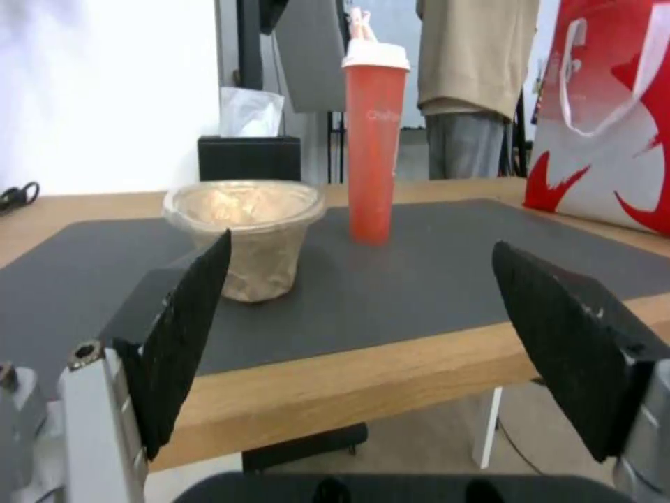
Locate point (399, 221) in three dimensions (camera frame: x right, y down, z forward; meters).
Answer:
(0.111, -0.041, 0.563)

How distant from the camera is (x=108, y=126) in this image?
0.708 meters

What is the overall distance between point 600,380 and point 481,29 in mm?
1225

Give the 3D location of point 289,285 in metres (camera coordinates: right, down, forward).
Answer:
(-0.042, 0.022, 0.324)

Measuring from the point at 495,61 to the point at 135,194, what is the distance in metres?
1.084

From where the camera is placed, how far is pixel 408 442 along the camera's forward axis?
132.1 centimetres

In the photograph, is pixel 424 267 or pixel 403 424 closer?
pixel 424 267

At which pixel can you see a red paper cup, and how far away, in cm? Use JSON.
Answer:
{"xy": [375, 140], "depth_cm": 42.2}

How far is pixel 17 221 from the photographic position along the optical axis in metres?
0.527

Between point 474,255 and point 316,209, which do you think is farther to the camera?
point 474,255

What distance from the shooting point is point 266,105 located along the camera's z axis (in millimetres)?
693

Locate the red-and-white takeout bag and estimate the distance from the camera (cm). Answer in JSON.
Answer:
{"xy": [614, 140], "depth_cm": 50.3}

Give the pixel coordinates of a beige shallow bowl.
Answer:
(244,224)

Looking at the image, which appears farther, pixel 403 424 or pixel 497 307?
pixel 403 424

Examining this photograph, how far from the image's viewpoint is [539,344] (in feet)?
0.325

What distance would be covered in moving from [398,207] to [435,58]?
754 millimetres

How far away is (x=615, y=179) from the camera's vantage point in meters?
0.516

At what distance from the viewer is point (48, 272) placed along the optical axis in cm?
36.0

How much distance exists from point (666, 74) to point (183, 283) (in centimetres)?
62.3

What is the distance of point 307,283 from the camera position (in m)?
0.356
